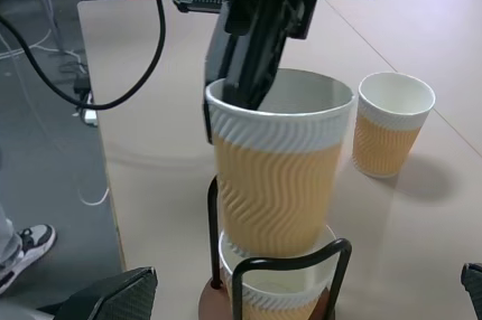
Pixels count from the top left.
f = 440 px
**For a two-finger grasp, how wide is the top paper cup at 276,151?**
6.0 cm

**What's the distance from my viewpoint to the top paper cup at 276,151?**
19.7 cm

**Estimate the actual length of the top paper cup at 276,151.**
9.9 cm

